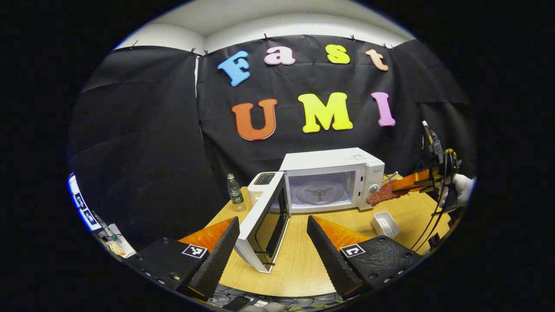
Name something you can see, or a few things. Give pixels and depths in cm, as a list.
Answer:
- bottle [234, 195]: 58.6 cm

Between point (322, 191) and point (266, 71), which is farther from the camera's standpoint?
point (266, 71)

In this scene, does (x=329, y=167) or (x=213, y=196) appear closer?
(x=329, y=167)

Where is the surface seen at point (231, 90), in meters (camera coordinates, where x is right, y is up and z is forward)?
(-0.309, 0.531, 0.827)

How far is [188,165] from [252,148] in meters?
0.458

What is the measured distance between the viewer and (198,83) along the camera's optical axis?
79.6cm

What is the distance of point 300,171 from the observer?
48.4 cm

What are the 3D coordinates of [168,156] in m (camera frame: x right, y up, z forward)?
(-0.667, 0.011, 0.664)

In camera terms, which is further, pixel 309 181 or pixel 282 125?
pixel 282 125

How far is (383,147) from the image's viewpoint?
2.516 ft

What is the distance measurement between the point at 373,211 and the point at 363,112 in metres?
0.718

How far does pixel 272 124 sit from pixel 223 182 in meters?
0.597

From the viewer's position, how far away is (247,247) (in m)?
0.201

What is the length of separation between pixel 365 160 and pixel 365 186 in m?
0.117

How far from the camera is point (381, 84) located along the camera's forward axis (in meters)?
0.648

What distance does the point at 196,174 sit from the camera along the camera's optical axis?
0.826m

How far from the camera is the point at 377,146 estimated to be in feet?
2.562

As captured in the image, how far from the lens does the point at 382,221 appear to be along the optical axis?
1.190ft
